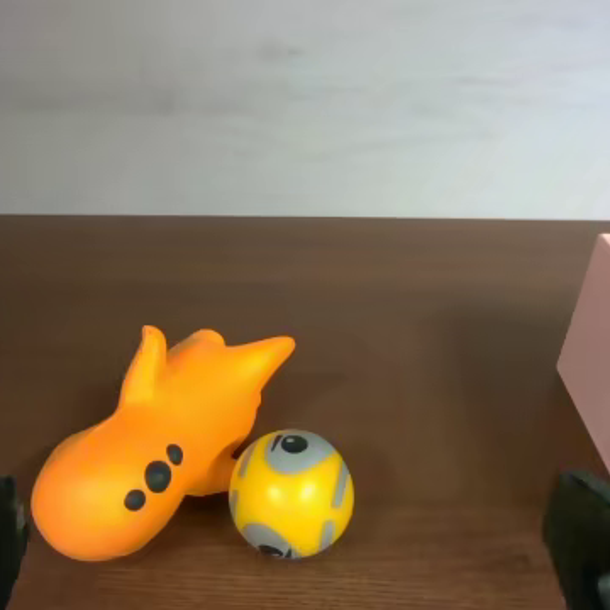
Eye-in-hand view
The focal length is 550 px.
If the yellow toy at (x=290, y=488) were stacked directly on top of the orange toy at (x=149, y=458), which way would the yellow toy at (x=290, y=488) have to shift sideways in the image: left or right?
left
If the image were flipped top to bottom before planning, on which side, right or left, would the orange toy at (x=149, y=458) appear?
left
